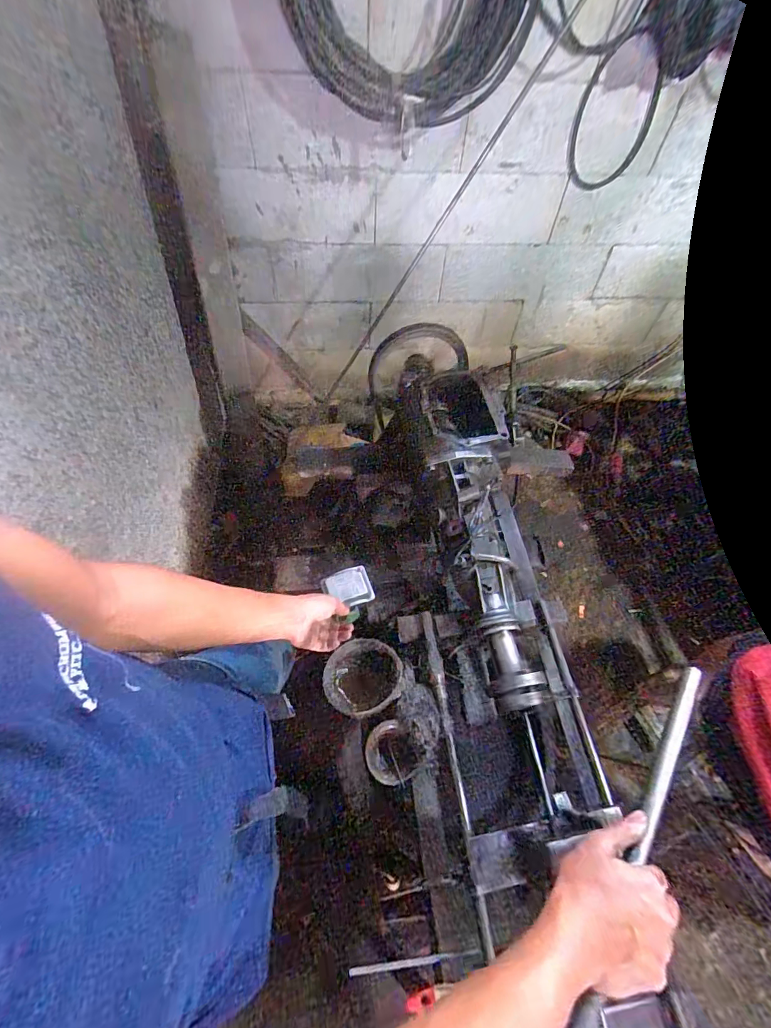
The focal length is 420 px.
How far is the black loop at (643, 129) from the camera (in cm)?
119.2
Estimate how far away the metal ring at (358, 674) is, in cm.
69.4
